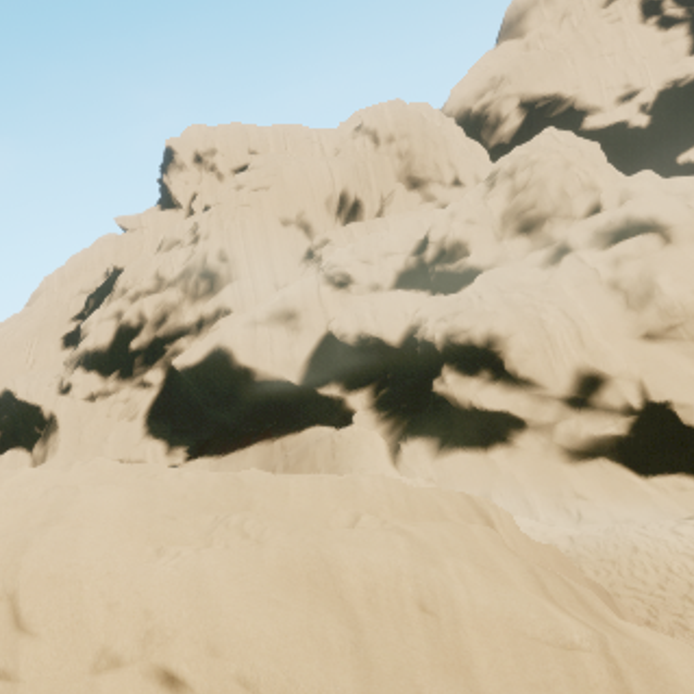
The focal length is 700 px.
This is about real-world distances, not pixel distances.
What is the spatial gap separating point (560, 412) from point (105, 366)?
33.1 meters

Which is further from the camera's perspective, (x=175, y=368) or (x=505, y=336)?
(x=175, y=368)

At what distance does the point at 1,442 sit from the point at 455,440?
125ft

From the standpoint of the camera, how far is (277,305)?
39.3 m

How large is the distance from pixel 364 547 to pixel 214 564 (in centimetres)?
182

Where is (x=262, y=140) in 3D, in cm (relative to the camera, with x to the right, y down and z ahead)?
(-754, -1658, 6124)

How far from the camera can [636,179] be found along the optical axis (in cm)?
3067

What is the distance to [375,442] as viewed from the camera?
1140 inches

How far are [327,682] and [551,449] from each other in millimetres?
19616

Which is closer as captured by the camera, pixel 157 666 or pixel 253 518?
pixel 157 666

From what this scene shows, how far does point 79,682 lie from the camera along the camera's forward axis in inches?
208

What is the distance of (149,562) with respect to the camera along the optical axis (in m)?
6.24

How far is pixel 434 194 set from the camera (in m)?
55.1

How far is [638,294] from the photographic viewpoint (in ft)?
84.8

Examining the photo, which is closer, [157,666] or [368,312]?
[157,666]

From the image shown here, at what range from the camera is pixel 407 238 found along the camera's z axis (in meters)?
39.8

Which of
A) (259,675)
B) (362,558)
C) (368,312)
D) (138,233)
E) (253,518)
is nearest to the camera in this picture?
(259,675)

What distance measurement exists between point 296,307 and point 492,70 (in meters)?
49.2

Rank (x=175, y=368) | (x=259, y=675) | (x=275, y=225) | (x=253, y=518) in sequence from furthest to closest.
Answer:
(x=275, y=225) > (x=175, y=368) > (x=253, y=518) > (x=259, y=675)

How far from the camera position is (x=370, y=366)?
33919mm

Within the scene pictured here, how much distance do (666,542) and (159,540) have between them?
14872 millimetres

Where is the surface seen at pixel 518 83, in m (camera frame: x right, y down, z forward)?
(14.71, -23.29, 74.27)

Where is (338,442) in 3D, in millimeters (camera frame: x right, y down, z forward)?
(-476, 4113, 29725)
